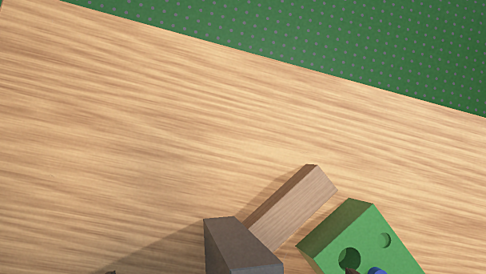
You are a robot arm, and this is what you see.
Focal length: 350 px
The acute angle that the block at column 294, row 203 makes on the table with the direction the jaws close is 40°.
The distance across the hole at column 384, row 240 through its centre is 1.4 centimetres.
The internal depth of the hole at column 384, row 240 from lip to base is 0.3 centimetres.
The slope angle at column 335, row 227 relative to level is 90°.
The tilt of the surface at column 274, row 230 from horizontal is 0°.
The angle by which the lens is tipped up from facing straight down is 12°.
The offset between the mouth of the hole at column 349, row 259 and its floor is 2.6 centimetres.
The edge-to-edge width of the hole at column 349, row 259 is 2.1 centimetres.
